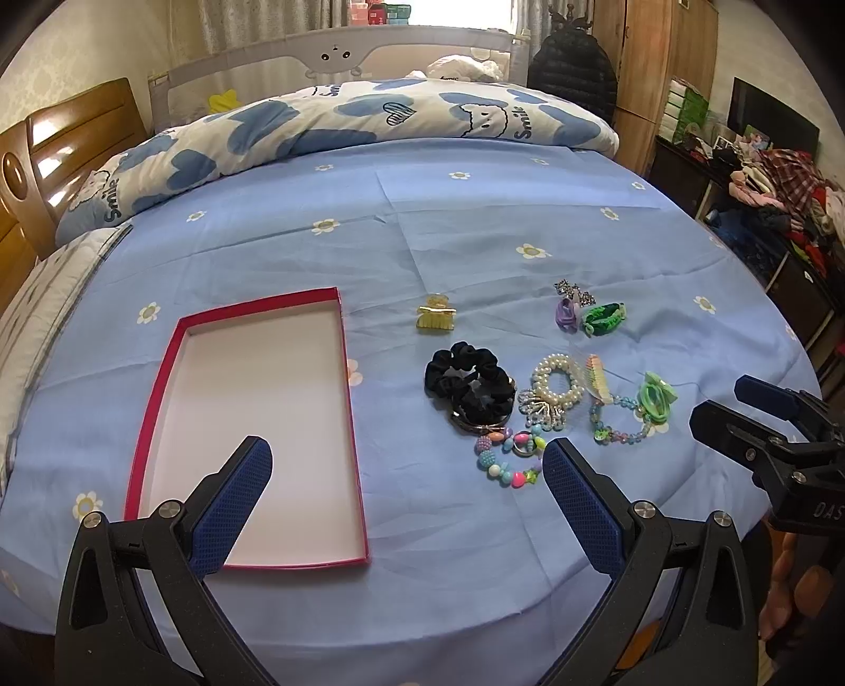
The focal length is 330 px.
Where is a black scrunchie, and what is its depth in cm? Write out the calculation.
Pixel: (450, 387)
Edges: (452, 408), (494, 356)
Size in the image = √((494 − 452)² + (408 − 356)²) = 67 px
Physical size ≈ 5.8 cm
Distance = focal length × physical size ÷ size in the image = 330 × 5.8 ÷ 67 = 28.6 cm
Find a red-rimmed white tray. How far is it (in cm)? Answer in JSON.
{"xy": [259, 368], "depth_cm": 31.5}
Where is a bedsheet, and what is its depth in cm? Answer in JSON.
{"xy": [476, 587], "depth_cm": 17.5}
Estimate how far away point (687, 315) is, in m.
0.348
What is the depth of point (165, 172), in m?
0.603
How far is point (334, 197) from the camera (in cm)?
57.2
